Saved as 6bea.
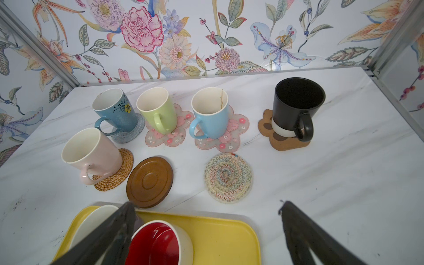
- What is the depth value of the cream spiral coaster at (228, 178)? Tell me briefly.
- Estimated at 32.1 centimeters.
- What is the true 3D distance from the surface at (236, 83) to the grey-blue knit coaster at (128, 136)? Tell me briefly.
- Roughly 37.9 centimeters.
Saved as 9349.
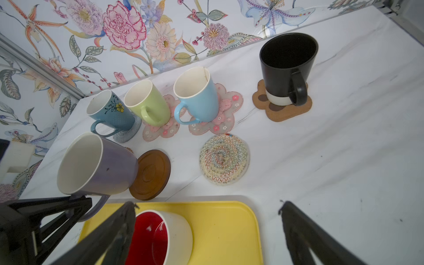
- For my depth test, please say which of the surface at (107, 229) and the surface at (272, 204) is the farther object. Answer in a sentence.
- That would be the surface at (272, 204).
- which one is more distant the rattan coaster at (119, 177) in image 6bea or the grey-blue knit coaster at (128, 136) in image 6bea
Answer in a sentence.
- The grey-blue knit coaster sits farther back.
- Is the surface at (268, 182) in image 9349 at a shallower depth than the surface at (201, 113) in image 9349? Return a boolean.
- True
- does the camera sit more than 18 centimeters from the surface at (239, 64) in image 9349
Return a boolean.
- True
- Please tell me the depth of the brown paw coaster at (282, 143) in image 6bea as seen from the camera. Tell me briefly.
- Maybe 34.8 centimeters.
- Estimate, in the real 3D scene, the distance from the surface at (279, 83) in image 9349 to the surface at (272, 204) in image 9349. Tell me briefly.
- Roughly 19.3 centimeters.
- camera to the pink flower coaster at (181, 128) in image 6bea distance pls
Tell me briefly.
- Close to 43.1 centimeters.
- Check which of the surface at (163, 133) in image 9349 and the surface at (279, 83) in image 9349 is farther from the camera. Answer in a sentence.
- The surface at (163, 133) in image 9349 is more distant.
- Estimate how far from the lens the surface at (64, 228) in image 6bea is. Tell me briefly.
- Approximately 32.2 centimeters.
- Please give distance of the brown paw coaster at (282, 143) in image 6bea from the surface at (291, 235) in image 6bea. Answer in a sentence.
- They're about 29.4 centimeters apart.
